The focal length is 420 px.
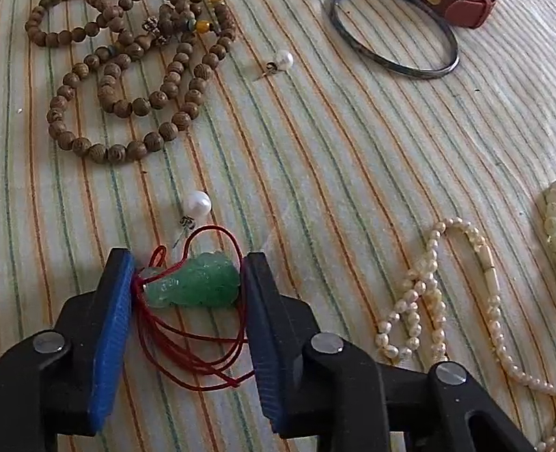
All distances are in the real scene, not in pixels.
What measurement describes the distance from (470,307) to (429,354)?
0.075 feet

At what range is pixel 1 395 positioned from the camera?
57mm

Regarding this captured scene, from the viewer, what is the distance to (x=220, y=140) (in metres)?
0.144

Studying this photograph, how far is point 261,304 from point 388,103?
0.350 ft

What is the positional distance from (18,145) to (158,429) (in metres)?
0.109

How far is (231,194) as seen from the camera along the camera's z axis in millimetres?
136

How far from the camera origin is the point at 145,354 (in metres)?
0.110

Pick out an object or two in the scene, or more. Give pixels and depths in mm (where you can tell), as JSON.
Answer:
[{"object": "bed", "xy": [317, 164], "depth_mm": 147}, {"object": "pearl necklace", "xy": [494, 313]}, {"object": "green pendant", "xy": [195, 282], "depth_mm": 114}, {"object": "dark bangle", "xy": [393, 29]}]

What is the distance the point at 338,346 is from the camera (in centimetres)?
8.5

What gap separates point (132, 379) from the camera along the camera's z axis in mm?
106

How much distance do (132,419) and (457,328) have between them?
0.335ft

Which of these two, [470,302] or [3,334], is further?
[470,302]

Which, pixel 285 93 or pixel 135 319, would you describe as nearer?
pixel 135 319

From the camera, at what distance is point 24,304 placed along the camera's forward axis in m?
0.108

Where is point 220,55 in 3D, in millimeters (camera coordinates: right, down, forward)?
(-21, -68, 158)

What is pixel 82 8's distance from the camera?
16.7 cm

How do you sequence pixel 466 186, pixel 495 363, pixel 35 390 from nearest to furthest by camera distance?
pixel 35 390 < pixel 495 363 < pixel 466 186

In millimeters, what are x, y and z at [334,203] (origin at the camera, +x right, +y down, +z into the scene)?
(19, -7, 141)
